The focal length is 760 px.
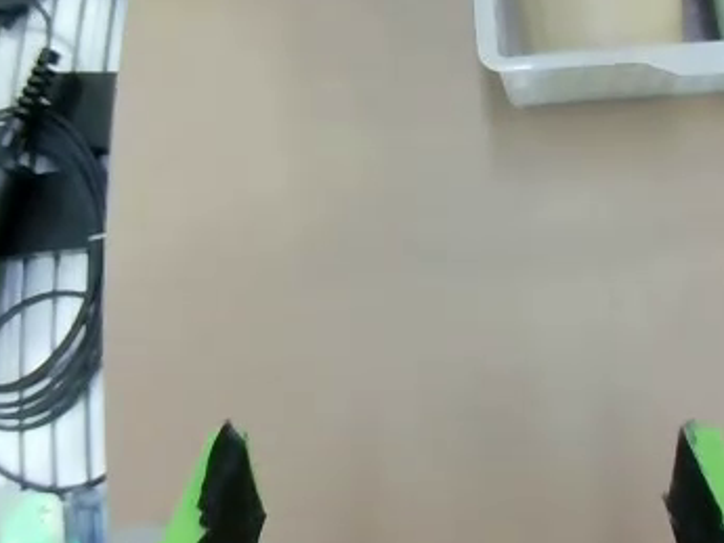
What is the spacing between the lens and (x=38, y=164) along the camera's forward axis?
528 mm

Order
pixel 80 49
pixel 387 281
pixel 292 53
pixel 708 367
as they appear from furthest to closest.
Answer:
pixel 80 49, pixel 292 53, pixel 387 281, pixel 708 367

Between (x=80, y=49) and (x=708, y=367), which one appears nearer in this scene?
(x=708, y=367)

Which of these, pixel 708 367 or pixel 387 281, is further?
pixel 387 281

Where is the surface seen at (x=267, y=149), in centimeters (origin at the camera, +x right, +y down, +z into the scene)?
(-4.4, -5.5, 34.6)

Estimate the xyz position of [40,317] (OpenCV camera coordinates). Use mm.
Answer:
(-231, 35, 518)

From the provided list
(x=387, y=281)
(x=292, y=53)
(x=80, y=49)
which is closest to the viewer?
(x=387, y=281)

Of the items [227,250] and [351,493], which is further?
[227,250]

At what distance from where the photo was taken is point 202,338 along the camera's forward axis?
33.5 cm

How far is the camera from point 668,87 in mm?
298

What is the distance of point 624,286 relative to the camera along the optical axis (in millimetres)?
301

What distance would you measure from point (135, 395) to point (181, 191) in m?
0.10

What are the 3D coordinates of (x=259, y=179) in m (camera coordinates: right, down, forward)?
(-0.047, -0.041, 0.344)

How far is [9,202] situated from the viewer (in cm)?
50.4

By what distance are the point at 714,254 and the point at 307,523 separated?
0.669 feet

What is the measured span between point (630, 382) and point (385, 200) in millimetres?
129

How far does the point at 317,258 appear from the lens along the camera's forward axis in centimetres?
33.1

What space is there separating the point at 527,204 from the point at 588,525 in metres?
0.14

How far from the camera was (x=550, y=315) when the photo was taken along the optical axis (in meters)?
0.30

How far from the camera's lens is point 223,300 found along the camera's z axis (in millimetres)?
336

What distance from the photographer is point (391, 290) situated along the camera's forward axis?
32.2 centimetres

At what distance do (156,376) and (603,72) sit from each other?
22.9 cm

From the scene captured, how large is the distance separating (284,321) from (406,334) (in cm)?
5.3
